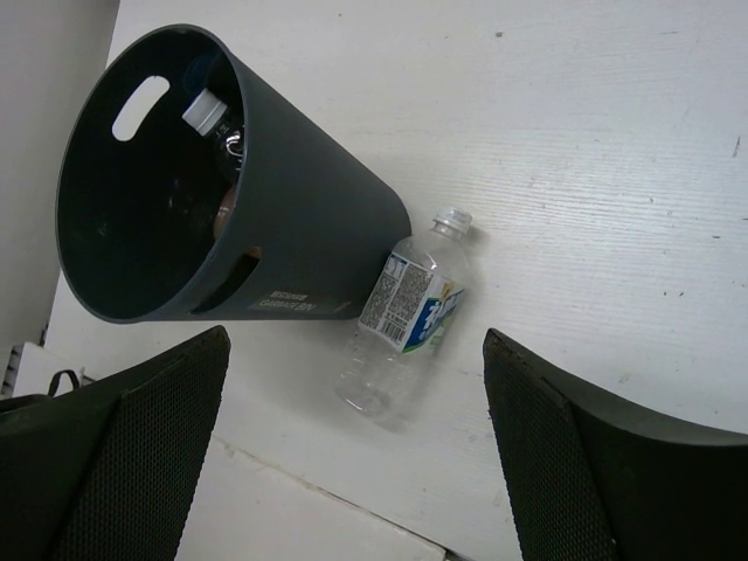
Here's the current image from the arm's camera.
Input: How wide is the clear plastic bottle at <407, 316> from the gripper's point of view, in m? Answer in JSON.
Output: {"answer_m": 0.074}
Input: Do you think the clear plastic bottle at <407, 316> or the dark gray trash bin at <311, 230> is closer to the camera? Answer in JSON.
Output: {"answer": "dark gray trash bin"}
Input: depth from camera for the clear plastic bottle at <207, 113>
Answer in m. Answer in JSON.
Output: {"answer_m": 0.342}
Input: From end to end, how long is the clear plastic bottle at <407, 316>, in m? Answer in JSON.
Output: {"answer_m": 0.196}
